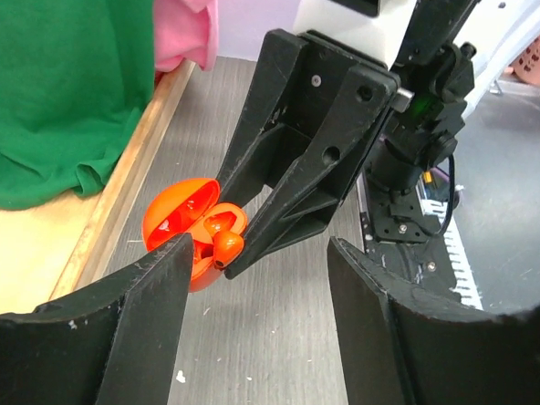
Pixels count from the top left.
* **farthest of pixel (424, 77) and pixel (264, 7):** Pixel (264, 7)
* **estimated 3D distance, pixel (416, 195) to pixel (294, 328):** 24.8 cm
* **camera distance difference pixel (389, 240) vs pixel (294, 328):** 7.4 cm
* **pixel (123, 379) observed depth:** 7.4 cm
